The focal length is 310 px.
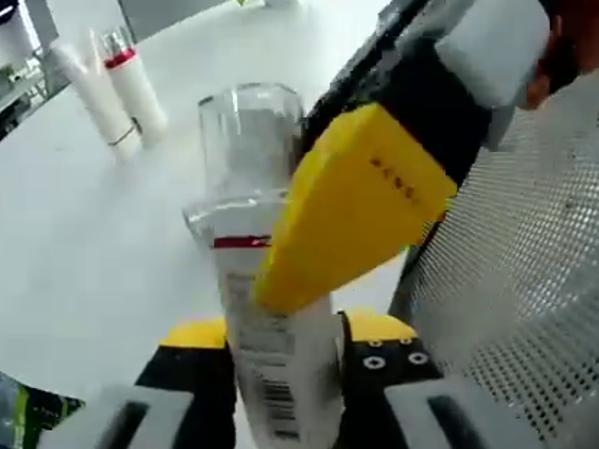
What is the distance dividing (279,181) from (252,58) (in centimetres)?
55.1

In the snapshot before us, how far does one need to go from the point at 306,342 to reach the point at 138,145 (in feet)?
1.251

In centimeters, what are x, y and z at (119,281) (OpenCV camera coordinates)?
(-15.4, 5.5, 22.9)

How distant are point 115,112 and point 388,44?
0.344 meters

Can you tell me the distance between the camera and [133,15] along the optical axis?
2485 mm

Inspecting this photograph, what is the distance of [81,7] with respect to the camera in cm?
166.0

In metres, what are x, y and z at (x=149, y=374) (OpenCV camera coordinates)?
(-0.039, 0.042, 0.068)

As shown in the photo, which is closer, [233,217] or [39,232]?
[233,217]

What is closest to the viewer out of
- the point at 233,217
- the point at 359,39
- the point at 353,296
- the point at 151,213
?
the point at 233,217

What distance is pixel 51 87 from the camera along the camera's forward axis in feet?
4.799

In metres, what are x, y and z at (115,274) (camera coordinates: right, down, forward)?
(-0.162, 0.050, 0.234)

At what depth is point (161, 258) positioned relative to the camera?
0.242 meters

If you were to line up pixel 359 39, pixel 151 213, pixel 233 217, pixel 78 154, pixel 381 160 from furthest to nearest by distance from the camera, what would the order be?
pixel 359 39 → pixel 78 154 → pixel 151 213 → pixel 233 217 → pixel 381 160

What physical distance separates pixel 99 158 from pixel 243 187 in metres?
0.420

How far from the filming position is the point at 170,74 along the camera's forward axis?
559 mm

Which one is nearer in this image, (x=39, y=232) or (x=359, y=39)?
(x=39, y=232)

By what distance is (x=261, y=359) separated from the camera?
0.079 m

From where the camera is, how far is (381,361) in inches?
3.05

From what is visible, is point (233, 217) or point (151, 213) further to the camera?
point (151, 213)

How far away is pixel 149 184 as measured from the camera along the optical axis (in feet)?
1.020

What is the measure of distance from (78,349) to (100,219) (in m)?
0.153

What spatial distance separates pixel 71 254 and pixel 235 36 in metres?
0.673

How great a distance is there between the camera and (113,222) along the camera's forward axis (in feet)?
0.915
